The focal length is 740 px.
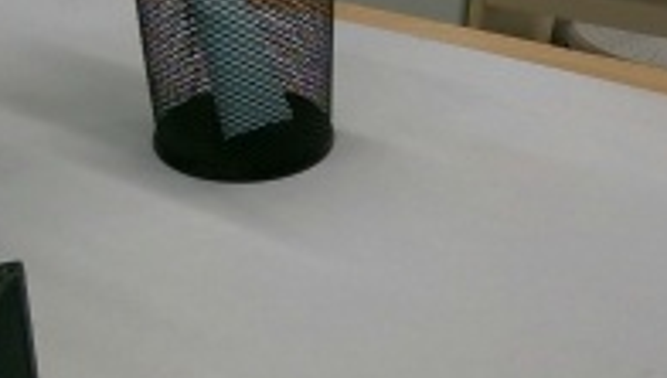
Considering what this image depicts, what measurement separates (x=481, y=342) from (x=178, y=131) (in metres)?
0.15

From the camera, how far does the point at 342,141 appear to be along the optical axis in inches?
13.66

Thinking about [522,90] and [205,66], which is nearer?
[205,66]

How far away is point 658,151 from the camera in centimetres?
34.4

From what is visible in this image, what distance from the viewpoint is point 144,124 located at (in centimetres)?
35.7

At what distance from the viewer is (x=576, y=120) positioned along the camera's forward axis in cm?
37.1

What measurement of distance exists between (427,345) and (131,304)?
97 mm

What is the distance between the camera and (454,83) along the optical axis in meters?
0.41

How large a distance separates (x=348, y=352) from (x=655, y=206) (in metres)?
0.15

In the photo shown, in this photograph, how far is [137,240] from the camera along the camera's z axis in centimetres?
27.4

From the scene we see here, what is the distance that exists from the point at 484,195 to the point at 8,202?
0.633 ft

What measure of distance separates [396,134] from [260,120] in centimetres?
7.8

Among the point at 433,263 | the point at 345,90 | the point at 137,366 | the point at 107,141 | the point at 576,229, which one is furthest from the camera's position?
the point at 345,90

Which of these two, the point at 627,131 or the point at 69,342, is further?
the point at 627,131

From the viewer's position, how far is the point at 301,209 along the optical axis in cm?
29.5

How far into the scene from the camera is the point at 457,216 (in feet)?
0.96

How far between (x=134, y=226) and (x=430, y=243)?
0.11m

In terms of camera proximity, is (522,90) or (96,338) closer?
(96,338)

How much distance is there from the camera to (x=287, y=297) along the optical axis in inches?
9.66

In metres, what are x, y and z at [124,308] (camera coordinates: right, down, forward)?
(-0.069, 0.039, 0.239)

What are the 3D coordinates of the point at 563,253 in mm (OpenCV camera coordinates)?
(84, 24, 273)

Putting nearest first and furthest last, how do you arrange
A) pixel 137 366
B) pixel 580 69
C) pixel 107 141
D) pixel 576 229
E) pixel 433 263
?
pixel 137 366 < pixel 433 263 < pixel 576 229 < pixel 107 141 < pixel 580 69

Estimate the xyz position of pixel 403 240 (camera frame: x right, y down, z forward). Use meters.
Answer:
(0.026, 0.019, 0.278)
